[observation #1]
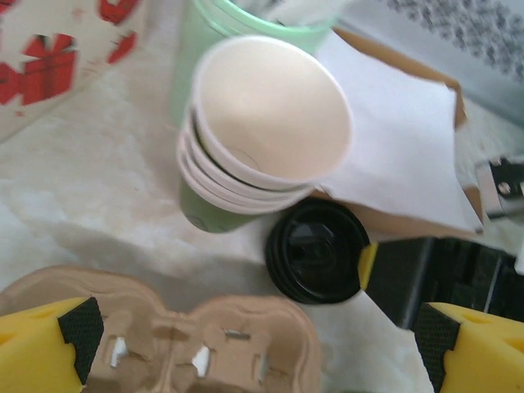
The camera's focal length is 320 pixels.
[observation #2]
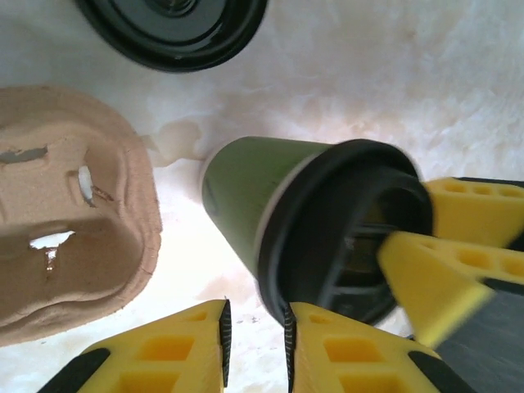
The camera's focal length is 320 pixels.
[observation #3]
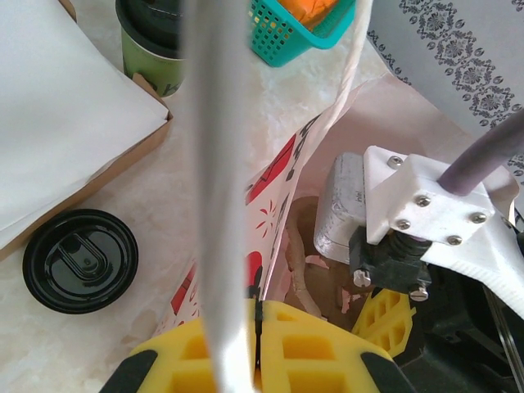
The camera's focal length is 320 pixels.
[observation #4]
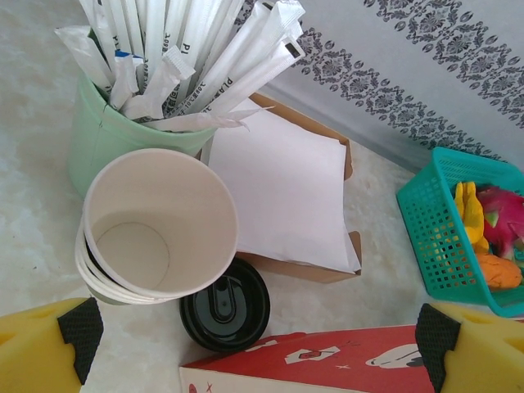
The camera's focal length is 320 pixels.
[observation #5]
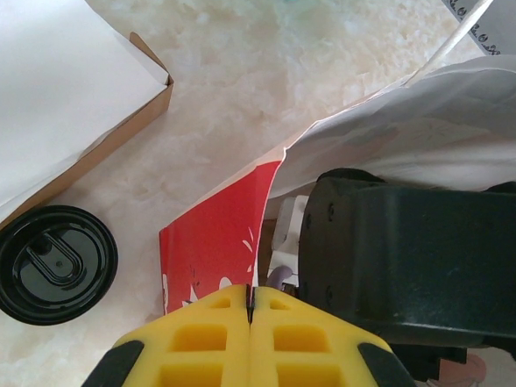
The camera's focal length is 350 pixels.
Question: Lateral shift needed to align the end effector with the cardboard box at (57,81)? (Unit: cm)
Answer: left 16.2 centimetres

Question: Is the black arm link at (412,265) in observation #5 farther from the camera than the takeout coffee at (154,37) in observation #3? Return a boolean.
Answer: false

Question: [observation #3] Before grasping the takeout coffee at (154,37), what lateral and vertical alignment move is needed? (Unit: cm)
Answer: left 9.1 centimetres, up 7.6 centimetres

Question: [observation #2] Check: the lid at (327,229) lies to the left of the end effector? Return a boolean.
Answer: false

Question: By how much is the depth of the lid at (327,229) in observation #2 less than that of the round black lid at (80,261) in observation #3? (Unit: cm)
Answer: 18.0 centimetres

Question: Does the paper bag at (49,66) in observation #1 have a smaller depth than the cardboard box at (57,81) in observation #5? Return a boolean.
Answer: true

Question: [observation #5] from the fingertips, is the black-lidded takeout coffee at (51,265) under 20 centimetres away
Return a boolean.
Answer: false

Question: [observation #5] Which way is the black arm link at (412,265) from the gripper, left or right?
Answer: right

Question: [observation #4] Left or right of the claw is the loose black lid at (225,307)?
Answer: left

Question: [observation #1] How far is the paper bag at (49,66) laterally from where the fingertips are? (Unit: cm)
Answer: left 16.0 centimetres

